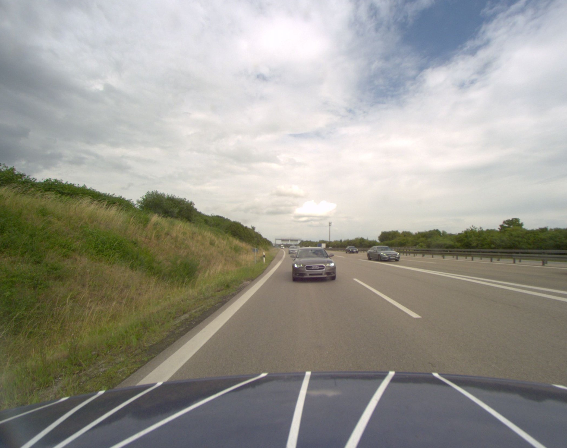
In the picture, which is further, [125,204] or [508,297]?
[125,204]

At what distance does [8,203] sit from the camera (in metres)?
10.8

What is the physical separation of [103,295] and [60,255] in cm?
247

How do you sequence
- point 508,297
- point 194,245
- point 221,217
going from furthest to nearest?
point 221,217
point 194,245
point 508,297

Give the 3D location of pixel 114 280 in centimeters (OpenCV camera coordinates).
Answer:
(-574, 198, 901)

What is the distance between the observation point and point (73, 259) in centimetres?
972

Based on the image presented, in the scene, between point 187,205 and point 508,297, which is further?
point 187,205

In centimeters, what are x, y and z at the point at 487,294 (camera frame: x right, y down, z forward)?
(638, 217, 689)

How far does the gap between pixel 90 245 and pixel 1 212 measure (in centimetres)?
258

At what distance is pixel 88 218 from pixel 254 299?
11.8 meters

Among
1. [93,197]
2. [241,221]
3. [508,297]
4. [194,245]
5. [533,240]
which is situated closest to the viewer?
[508,297]

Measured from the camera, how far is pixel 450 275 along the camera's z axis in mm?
11309

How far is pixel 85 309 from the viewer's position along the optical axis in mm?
7377

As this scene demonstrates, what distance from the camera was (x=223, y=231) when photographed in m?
43.9

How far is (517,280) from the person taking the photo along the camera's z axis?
9205 mm

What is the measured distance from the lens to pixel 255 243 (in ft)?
221

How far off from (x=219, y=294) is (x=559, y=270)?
15081 millimetres

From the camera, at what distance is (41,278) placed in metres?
7.64

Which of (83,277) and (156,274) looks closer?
(83,277)

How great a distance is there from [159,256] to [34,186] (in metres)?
15.1

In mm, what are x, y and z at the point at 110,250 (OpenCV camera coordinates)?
(-7378, 1208, 11455)

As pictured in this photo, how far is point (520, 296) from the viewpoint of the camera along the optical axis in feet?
21.3

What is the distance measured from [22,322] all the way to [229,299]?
451cm
